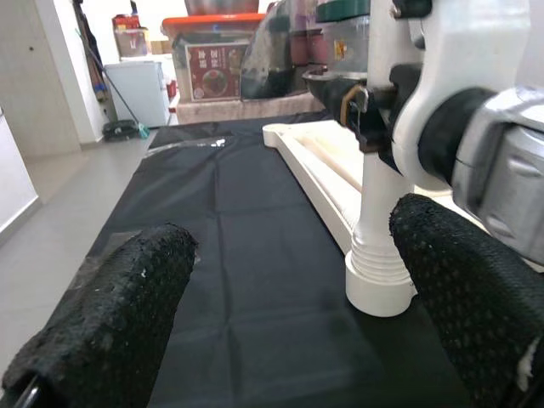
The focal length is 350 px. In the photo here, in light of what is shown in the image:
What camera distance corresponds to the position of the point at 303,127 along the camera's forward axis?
0.658 m

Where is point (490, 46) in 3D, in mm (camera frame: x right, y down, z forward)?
(89, -65, 142)

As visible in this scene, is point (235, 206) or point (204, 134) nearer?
point (235, 206)

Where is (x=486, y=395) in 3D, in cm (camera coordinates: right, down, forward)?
(4.0, 3.6, 6.5)

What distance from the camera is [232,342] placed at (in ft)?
0.808

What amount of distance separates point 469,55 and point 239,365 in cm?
21.6

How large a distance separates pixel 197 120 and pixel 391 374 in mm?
1033

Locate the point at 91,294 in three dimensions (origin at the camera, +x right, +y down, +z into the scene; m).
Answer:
(-0.033, 0.017, 0.063)

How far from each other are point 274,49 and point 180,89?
1.102ft

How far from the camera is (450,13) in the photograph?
138mm

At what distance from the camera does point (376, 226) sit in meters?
0.238

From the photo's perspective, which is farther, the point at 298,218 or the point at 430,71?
the point at 298,218

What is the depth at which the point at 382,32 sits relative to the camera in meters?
0.175

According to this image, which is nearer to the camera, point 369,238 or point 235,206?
point 369,238

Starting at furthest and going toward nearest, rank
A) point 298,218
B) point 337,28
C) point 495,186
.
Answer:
point 337,28
point 298,218
point 495,186

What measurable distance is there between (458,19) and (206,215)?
0.339m

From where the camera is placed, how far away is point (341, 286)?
0.292 metres

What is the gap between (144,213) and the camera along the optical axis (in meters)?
0.441

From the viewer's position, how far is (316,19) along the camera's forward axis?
3.131 feet

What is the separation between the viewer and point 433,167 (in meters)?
0.154

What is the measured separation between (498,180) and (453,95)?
4.3cm

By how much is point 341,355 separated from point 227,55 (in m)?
1.052

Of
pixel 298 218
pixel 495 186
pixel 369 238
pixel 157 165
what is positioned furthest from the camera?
pixel 157 165
